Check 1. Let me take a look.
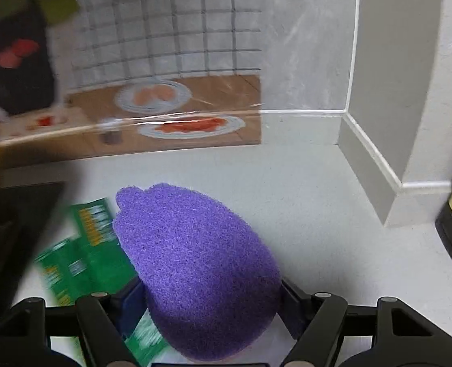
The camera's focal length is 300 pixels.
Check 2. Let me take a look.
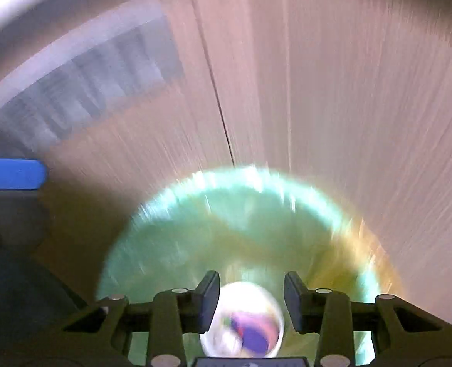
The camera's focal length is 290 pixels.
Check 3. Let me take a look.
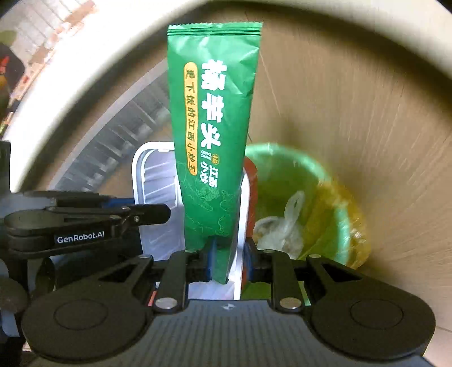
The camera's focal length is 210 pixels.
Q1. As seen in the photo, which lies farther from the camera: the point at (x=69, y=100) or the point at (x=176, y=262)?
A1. the point at (x=69, y=100)

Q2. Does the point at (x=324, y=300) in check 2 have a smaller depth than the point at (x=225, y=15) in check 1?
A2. yep

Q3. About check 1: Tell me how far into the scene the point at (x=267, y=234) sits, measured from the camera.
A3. approx. 344mm

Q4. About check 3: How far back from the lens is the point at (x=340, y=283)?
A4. approx. 61mm

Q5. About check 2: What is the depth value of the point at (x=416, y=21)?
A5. approx. 111mm

